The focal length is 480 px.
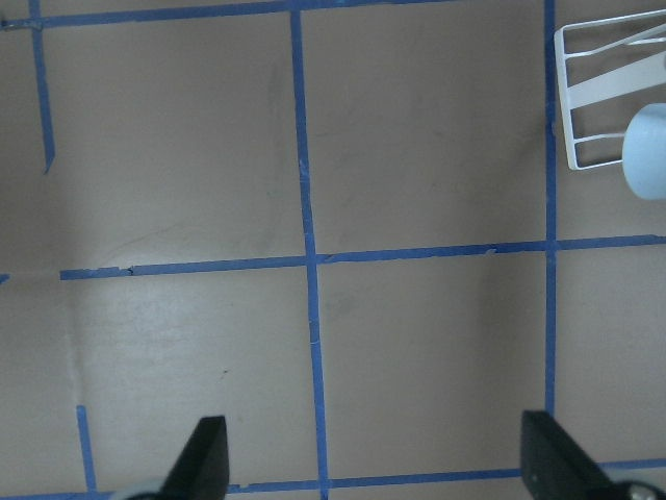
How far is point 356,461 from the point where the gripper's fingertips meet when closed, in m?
0.385

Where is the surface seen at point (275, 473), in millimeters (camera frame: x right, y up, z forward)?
(-63, -235, 509)

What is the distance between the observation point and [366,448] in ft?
1.660

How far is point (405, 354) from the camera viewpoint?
1.620ft

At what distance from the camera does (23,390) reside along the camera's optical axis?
497 mm

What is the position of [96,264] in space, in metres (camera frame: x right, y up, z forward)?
(-0.237, -0.014, 0.481)

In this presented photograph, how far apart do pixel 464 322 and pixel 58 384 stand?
42.1cm

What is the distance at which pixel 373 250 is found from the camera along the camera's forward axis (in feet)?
1.575

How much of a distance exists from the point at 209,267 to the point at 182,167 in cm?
10.1

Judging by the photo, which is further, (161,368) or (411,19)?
(161,368)

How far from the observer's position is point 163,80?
45.9 centimetres

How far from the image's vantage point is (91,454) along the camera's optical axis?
506 mm

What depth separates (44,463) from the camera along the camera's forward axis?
508 millimetres

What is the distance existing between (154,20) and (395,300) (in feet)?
1.158

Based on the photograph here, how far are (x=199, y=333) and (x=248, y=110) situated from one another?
0.742 ft

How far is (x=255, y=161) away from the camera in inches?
18.45

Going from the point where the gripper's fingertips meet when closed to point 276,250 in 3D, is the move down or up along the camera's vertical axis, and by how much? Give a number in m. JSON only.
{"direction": "up", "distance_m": 0.057}

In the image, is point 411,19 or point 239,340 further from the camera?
point 239,340

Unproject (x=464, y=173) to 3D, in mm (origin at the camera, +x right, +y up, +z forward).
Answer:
(126, 74, 471)

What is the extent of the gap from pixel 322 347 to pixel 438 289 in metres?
0.132

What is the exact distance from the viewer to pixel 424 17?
0.452 meters

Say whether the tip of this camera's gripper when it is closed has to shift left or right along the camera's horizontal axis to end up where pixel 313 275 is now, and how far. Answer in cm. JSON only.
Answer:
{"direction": "left", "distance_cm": 3.3}

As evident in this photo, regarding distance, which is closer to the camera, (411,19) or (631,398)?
(411,19)

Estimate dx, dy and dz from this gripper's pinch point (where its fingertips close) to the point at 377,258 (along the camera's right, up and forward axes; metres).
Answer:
(0.030, 0.049, 0.321)

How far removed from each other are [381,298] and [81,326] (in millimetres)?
304
